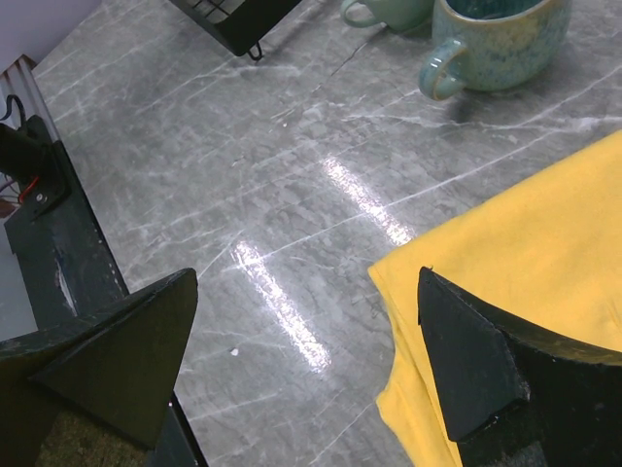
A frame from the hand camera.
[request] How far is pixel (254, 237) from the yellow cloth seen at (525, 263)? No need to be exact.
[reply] 10 inches
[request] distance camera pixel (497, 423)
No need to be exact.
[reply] 3 inches
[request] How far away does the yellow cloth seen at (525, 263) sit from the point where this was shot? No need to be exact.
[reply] 11 inches
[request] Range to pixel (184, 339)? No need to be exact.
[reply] 5 inches
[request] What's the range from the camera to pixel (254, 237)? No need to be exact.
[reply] 15 inches
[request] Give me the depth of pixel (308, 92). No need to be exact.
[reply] 17 inches
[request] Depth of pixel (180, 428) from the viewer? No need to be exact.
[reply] 14 inches
